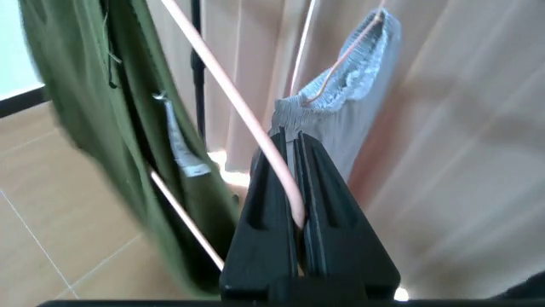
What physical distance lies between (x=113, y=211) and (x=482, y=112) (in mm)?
1400

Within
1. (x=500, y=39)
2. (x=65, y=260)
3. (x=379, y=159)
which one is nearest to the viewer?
(x=500, y=39)

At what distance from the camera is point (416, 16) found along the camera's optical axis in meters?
0.507

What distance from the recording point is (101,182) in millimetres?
1357

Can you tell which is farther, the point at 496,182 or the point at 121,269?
the point at 121,269

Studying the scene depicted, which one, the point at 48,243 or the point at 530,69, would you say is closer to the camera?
the point at 530,69

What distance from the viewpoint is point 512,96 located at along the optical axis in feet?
1.674

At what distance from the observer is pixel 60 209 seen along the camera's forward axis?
4.159ft

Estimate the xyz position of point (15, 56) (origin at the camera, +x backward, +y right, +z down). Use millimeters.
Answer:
(-1487, -1351, -511)

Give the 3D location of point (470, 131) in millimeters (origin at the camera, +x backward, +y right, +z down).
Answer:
(-589, 430, -44)

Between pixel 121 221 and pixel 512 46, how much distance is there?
1.421 m

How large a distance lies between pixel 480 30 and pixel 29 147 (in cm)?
189.1

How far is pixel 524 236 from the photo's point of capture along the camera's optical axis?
26.24 inches

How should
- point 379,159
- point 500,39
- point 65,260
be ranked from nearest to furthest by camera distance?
point 500,39 → point 379,159 → point 65,260

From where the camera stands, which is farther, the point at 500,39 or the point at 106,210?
the point at 106,210

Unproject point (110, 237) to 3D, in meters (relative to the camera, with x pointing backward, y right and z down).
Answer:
(-1.209, -0.689, 0.370)

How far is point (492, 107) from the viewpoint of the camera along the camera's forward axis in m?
0.539

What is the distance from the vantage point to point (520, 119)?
0.527m

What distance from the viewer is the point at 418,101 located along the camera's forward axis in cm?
60.6

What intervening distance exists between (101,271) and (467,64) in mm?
1374

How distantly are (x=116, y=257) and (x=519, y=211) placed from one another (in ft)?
4.462

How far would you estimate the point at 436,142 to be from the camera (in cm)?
64.5

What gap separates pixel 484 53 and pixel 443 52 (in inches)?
2.49
